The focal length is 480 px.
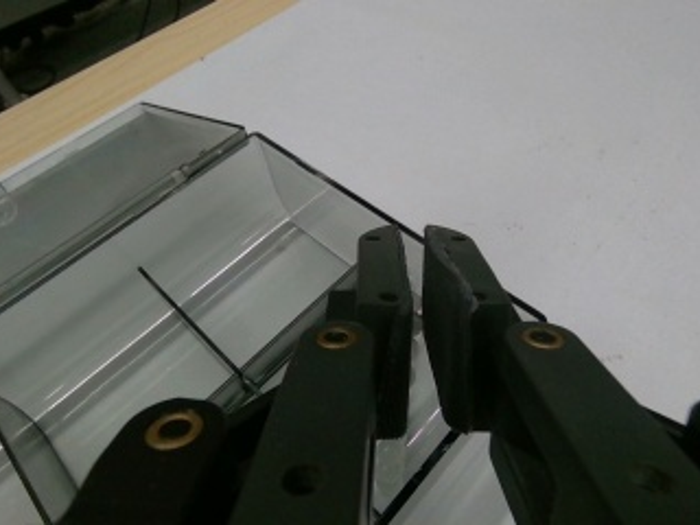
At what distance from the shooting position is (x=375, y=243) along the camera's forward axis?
0.108 meters

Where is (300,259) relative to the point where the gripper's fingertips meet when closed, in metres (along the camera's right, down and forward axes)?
(-0.036, -0.003, 0.081)

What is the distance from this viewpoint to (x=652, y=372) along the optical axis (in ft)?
0.491

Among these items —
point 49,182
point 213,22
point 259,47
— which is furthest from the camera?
point 213,22

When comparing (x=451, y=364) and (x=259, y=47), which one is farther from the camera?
(x=259, y=47)

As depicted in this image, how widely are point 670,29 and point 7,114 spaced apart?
0.413 metres

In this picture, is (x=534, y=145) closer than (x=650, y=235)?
No

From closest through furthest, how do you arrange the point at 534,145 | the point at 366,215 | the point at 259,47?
1. the point at 366,215
2. the point at 534,145
3. the point at 259,47

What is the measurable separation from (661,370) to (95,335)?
0.197 meters

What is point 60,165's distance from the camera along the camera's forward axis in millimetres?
255

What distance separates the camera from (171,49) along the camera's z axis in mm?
348

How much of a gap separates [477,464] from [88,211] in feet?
0.669

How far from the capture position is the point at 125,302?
0.590ft

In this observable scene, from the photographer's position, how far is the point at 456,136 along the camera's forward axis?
0.744 ft

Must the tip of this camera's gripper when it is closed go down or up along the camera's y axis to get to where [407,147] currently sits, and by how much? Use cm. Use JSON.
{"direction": "up", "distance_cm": 5.7}

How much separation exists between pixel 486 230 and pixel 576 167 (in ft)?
0.182

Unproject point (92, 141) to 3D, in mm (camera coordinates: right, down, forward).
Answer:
(-138, -65, 263)

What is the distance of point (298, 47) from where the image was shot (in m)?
0.292

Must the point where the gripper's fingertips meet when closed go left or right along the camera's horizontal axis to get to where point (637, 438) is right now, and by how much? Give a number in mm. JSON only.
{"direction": "right", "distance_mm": 17}

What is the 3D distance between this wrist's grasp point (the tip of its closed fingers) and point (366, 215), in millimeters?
48

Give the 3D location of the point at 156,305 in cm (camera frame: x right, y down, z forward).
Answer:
(-7.2, 1.6, 18.3)

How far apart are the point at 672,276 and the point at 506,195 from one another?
7.1 cm

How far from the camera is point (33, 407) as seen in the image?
0.167 metres

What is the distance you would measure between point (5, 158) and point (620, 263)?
1.112 ft

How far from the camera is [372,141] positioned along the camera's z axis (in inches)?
9.17

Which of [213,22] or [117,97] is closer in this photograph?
[117,97]

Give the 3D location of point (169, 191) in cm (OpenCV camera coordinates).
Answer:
(-6.3, -2.5, 17.0)
